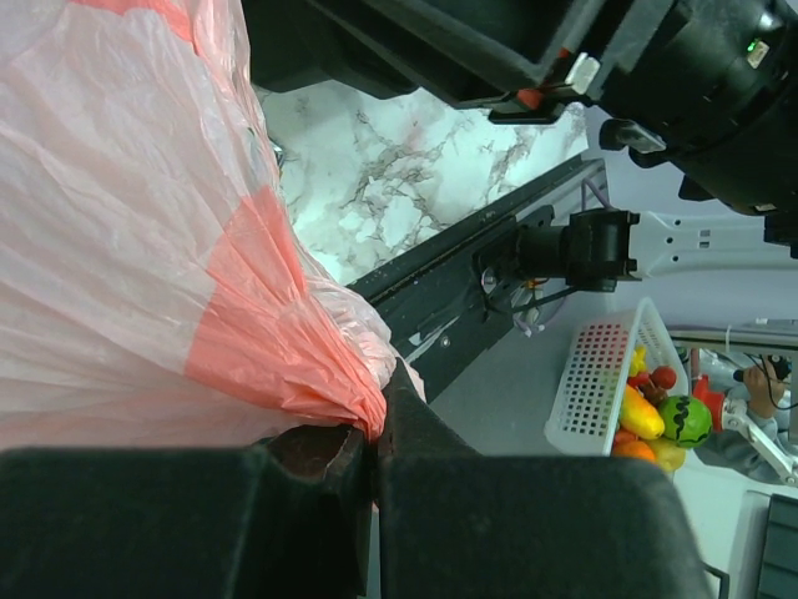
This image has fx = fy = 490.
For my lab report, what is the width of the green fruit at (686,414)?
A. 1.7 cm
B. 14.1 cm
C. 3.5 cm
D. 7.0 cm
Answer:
D
